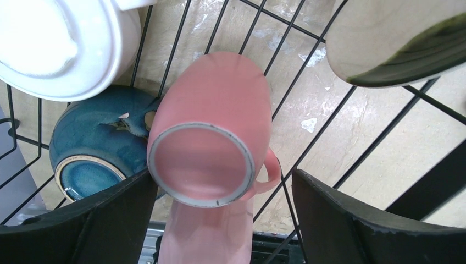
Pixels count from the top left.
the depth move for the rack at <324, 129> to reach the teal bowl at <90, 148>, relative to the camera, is closer
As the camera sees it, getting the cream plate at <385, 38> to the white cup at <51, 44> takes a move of 20.8 cm to the left, 0.2 cm down and 0.3 cm forward.
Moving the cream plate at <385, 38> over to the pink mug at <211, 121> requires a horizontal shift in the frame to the left.
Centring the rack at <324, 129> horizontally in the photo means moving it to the left.
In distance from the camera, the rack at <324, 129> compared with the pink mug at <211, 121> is farther.
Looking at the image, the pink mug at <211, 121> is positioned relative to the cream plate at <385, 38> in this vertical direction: down.
